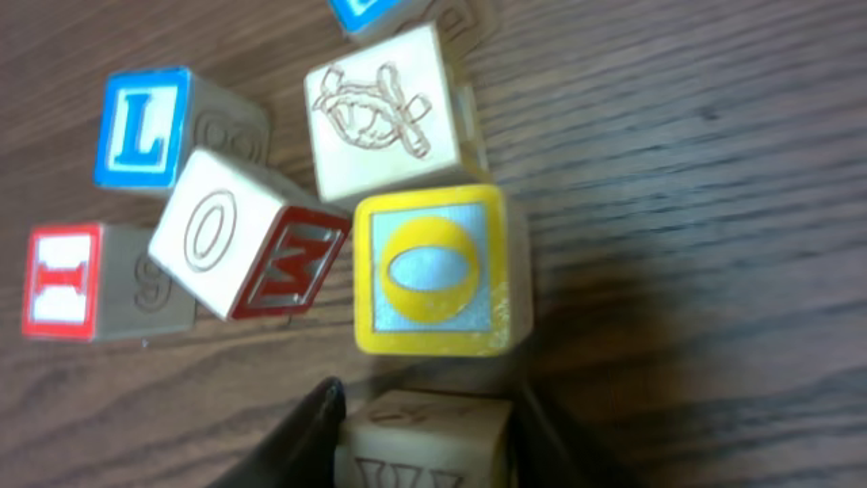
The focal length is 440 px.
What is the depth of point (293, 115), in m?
0.133
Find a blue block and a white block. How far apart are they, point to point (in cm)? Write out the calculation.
Blue block: at (145, 109), depth ~ 11.1 cm
White block: at (100, 296), depth ~ 11.2 cm
Difference across the image ~ 4.9 cm
Depth difference = 11.2 - 11.1 = 0.1 cm
Distance = sqrt(difference across the image**2 + depth difference**2) = sqrt(4.9**2 + 0.1**2) = 4.9 cm
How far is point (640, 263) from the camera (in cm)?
9.7
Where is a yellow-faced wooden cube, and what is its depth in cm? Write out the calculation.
Position in the image: (443, 289)
Edge pixels: (441, 189), (444, 356)
Size in the image = sqrt((444 - 441)**2 + (356 - 189)**2) = 167 px
Physical size ~ 3.0 cm
Depth = focal length * physical size / size in the image = 440 * 3.0 / 167 = 7.9 cm
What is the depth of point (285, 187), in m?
0.110
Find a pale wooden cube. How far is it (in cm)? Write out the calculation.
Position in the image: (396, 133)
Edge pixels: (376, 46), (405, 189)
Size in the image = sqrt((405 - 376)**2 + (189 - 46)**2) = 146 px
Physical size ~ 3.1 cm
Depth = focal length * physical size / size in the image = 440 * 3.1 / 146 = 9.3 cm
